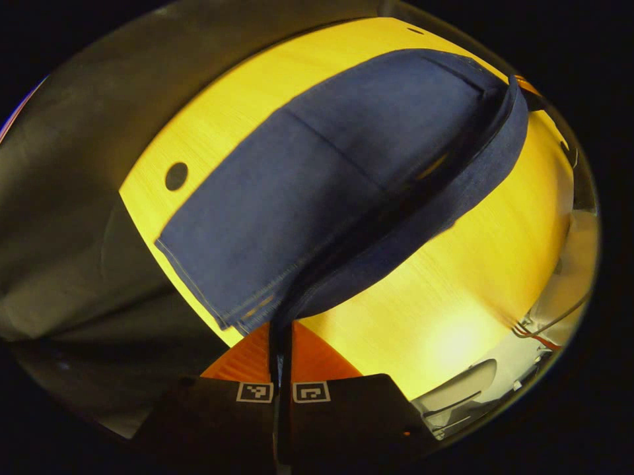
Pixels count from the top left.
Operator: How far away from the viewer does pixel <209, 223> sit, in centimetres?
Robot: 20.0 cm, roughly.
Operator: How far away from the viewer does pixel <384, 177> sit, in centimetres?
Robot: 18.2 cm, roughly.
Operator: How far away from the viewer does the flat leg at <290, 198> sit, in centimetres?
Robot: 19.1 cm, roughly.
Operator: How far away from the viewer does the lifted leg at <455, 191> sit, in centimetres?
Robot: 15.9 cm, roughly.
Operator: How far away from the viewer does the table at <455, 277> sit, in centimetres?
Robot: 18.1 cm, roughly.
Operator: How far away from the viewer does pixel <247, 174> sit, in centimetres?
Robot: 19.4 cm, roughly.
